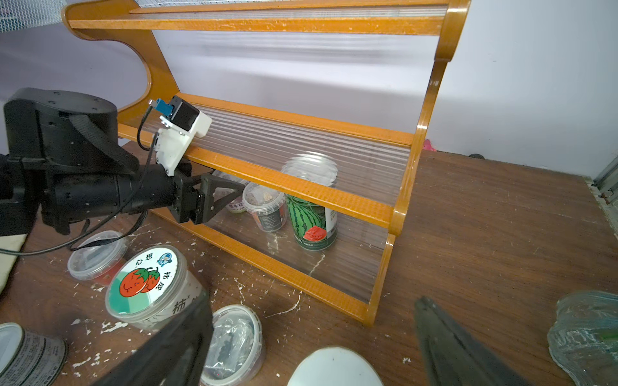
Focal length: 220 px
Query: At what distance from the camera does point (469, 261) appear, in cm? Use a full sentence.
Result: Seen from the camera, point (469, 261) lies at a depth of 32.5cm.
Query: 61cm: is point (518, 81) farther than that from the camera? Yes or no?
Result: No
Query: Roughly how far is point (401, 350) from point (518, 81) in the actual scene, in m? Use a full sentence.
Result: The vector from point (401, 350) to point (518, 81) has a length of 0.457m.
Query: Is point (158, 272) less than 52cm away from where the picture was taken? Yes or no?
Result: Yes
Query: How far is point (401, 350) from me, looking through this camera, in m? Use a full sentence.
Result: Point (401, 350) appears at a camera distance of 0.260m.
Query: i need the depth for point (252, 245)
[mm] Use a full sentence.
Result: Looking through the camera, point (252, 245) is about 374mm away.
